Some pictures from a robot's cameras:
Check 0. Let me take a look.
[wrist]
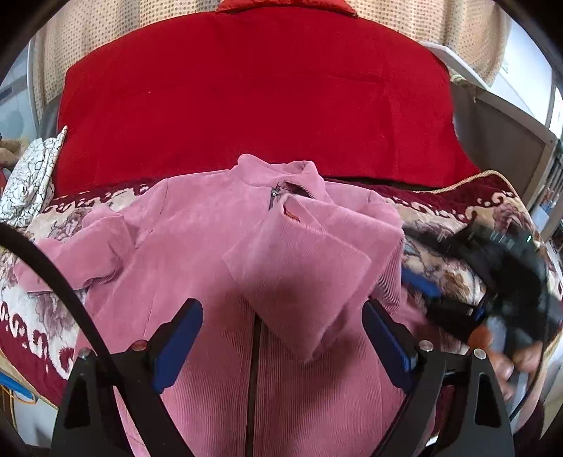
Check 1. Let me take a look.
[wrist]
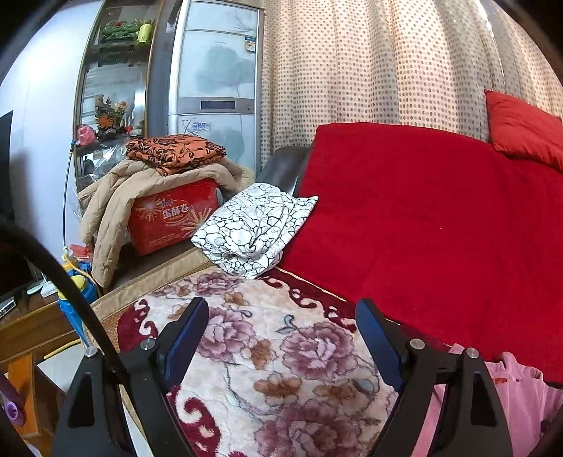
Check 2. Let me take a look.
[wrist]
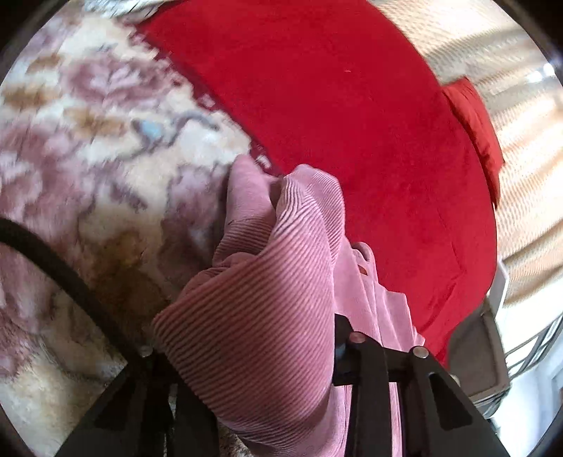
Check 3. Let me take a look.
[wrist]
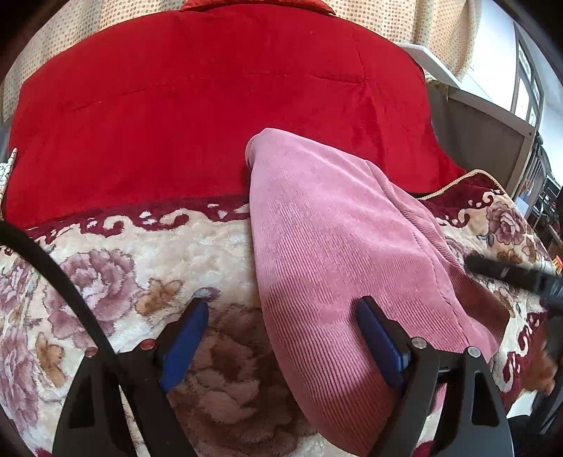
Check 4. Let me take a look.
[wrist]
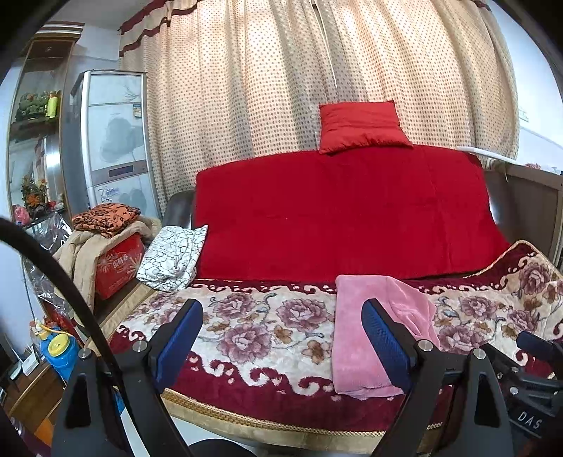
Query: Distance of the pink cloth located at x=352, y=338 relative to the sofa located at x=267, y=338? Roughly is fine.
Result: approx 20 cm
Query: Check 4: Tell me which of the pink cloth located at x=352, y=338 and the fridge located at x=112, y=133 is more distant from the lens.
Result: The farther one is the fridge.
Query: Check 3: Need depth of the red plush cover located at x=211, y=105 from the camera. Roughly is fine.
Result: Depth: 33 cm.
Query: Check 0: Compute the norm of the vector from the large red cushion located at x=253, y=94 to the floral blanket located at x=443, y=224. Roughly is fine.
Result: I'd say 51 cm.
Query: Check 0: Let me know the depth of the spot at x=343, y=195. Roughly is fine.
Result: Estimated at 35 cm.
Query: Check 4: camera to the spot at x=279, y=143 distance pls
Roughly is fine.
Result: Maybe 105 cm.
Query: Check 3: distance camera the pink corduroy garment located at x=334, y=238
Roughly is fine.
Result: It's about 13 cm away.
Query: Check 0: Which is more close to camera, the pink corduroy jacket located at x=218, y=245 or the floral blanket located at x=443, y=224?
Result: The pink corduroy jacket is in front.
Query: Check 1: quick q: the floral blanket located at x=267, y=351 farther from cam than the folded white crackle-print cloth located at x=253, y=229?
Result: No.
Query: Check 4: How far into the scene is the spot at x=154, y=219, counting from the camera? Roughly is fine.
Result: Close to 102 cm.
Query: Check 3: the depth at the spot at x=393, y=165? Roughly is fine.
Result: It's roughly 36 cm from the lens.
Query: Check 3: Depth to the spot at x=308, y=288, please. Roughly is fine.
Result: Maybe 11 cm.
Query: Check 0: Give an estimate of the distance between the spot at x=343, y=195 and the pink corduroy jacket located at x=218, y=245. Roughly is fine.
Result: About 22 cm.
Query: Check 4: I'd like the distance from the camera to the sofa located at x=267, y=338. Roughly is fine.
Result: That's 47 cm.
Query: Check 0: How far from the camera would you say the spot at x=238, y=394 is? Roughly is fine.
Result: 14 cm, roughly.
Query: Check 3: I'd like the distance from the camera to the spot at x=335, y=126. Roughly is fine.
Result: Looks like 34 cm.
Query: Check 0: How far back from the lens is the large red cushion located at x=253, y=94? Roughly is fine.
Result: The depth is 40 cm.
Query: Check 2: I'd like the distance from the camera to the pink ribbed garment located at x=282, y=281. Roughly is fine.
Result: Depth: 6 cm.
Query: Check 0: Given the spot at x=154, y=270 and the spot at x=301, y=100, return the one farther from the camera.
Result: The more distant is the spot at x=301, y=100.
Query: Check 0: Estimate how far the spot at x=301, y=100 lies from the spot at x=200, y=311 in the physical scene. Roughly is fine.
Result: It's about 48 cm.
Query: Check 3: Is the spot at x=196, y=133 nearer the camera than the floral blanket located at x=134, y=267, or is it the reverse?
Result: That's the floral blanket located at x=134, y=267.
